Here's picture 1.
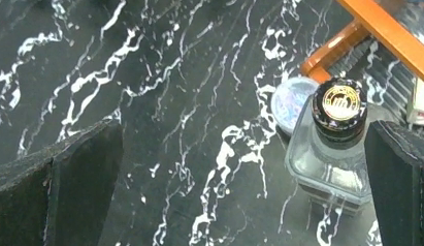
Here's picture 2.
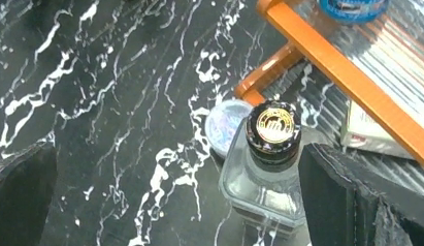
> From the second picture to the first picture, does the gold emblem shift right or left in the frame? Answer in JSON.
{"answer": "right"}
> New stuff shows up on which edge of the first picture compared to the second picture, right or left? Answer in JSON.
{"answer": "left"}
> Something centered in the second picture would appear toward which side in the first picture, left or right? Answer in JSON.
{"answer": "right"}
